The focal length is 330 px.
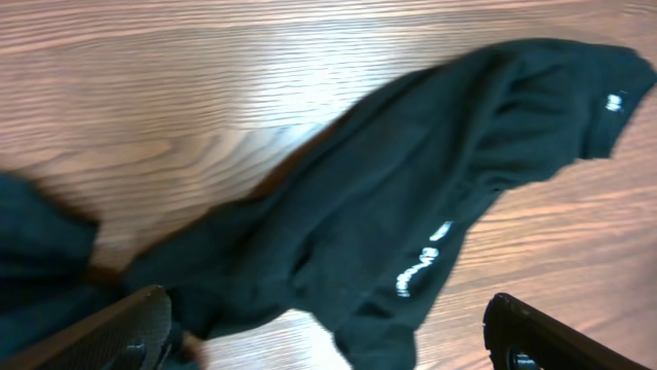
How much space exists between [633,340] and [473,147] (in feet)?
1.389

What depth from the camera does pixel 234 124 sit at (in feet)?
0.976

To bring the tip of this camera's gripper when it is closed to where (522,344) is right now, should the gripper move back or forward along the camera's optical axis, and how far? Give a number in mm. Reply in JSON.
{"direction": "back", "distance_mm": 17}

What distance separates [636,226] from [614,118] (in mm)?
149

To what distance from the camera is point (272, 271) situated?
10.79 inches

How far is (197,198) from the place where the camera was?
301 millimetres

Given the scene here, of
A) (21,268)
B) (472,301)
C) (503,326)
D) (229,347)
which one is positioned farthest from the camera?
(472,301)

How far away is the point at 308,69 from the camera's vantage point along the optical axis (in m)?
0.304

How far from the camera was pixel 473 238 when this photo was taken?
0.370 metres

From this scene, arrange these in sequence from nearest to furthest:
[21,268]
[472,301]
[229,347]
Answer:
1. [21,268]
2. [229,347]
3. [472,301]

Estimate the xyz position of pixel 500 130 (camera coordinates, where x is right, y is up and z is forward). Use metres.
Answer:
(0.140, 0.046, 0.273)

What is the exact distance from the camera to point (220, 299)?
0.294 metres

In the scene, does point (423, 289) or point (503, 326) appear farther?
point (423, 289)

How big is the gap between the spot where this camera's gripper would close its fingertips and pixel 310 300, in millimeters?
204

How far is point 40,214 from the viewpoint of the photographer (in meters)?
0.255

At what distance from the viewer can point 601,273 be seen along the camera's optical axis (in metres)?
0.418

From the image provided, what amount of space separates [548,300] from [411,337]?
0.646 feet

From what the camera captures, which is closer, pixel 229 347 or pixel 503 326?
pixel 503 326

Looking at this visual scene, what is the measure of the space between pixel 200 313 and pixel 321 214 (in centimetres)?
14.6

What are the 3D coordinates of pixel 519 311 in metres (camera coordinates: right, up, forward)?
(0.046, -0.031, 0.080)

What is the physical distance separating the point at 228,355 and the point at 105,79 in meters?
0.275

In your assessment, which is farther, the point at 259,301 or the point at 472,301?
the point at 472,301

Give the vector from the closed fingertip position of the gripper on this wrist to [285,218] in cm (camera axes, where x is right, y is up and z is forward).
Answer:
(-3.6, 0.7, 18.1)

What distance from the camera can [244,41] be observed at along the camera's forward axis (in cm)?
28.9

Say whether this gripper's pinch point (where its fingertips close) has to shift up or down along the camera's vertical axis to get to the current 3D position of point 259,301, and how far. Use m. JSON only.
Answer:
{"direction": "down", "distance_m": 0.068}

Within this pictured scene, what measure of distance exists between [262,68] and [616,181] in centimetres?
43.2

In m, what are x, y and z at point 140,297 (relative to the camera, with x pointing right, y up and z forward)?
(-0.047, -0.028, 0.082)
